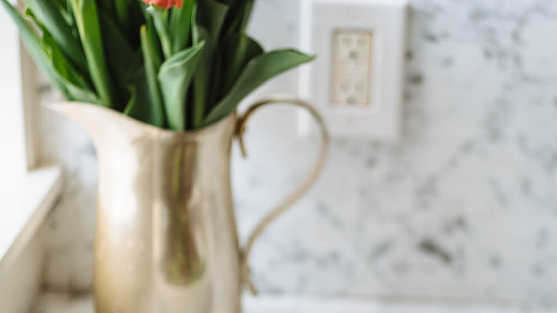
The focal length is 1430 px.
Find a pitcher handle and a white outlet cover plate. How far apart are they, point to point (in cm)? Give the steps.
Pitcher handle: pixel (291, 194), depth ≈ 114.6 cm
White outlet cover plate: pixel (354, 62), depth ≈ 118.6 cm
Difference across the image ≈ 12.2 cm
Depth difference = 118.6 − 114.6 = 4.0 cm
Straight-line distance = √(difference across the image² + depth difference²) = √(12.2² + 4.0²) = 12.8 cm
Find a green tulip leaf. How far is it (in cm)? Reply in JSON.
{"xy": [43, 3], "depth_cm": 99.0}
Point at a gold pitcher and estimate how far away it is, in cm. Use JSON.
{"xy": [168, 229], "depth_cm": 106.2}
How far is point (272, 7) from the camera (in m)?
1.180
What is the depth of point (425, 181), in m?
1.233
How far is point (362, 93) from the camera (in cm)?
119.3
